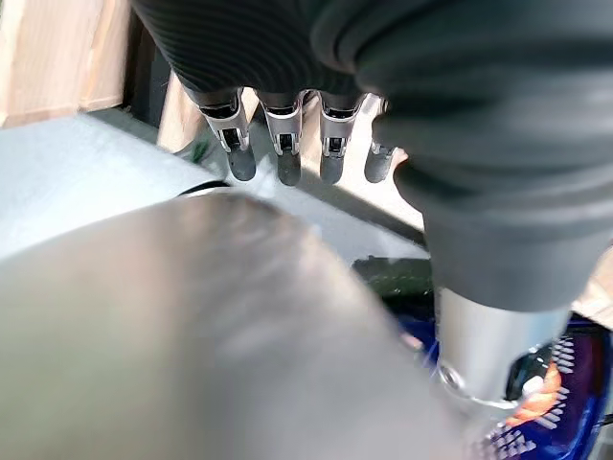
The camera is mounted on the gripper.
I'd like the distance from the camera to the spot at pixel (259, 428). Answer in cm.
About 8.8 centimetres from the camera.
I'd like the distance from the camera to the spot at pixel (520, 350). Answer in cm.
About 7.1 centimetres from the camera.
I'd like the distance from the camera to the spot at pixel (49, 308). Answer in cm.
About 12.9 centimetres from the camera.
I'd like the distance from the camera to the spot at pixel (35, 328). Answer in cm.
About 12.1 centimetres from the camera.
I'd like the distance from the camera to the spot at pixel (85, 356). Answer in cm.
About 10.8 centimetres from the camera.
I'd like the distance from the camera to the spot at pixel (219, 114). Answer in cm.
About 12.8 centimetres from the camera.
